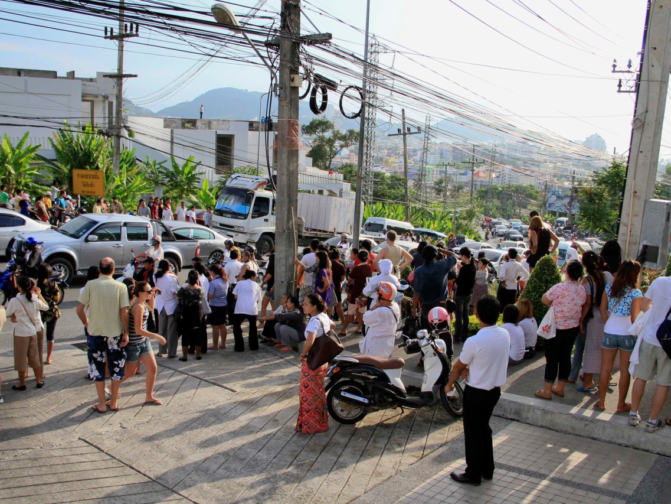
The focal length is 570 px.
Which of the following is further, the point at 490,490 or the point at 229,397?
the point at 229,397

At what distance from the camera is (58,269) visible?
13.4 meters

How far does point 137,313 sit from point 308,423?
243 centimetres

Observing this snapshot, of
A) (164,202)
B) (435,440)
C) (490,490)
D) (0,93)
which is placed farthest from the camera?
(0,93)

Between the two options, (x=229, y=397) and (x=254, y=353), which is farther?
(x=254, y=353)

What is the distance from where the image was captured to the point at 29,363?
24.7ft

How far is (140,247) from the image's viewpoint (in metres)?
15.1

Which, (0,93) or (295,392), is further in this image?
(0,93)

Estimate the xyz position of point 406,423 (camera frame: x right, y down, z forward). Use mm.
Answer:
(848, 2058, 6833)

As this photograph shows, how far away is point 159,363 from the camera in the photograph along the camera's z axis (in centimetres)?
878

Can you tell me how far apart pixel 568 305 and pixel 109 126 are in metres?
27.2

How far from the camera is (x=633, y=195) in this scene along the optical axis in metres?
9.52

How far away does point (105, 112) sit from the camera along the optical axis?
4656 cm

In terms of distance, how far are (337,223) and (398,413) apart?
19.1 metres

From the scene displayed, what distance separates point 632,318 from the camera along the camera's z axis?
21.1 feet

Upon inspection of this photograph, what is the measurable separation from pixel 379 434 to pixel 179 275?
11255mm

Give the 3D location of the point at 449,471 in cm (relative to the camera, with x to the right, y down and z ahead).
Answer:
(114, 220, 572)

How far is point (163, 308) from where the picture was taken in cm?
878

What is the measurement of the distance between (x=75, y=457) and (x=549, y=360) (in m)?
5.47

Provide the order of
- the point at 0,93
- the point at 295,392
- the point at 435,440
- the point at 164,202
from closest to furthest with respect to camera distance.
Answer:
the point at 435,440, the point at 295,392, the point at 164,202, the point at 0,93

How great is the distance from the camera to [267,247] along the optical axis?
22.0 metres

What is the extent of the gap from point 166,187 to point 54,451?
27220mm

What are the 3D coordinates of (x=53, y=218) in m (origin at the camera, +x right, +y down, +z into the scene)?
(-9.72, -1.14, 19.67)
